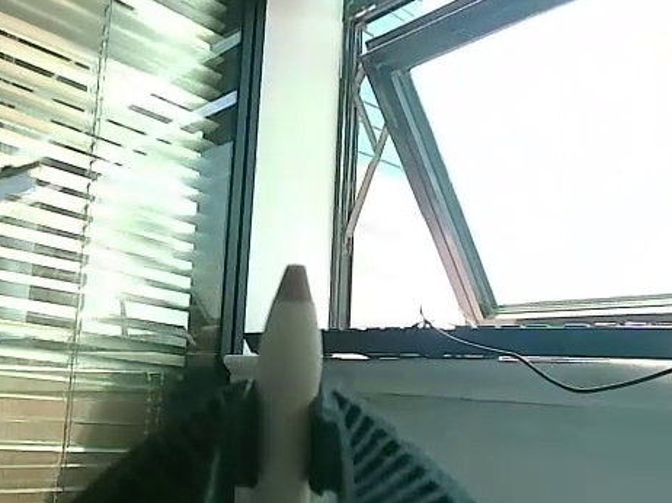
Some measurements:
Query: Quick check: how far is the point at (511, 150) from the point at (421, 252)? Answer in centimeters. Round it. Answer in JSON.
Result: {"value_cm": 20}
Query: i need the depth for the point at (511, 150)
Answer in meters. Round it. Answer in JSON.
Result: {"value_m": 0.94}
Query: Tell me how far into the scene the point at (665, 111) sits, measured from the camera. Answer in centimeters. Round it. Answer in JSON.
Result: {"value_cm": 79}
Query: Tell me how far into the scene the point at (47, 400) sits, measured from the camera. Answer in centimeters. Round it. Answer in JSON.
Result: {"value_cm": 66}
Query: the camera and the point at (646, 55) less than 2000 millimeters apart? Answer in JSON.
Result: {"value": true}
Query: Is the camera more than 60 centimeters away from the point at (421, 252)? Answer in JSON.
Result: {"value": true}
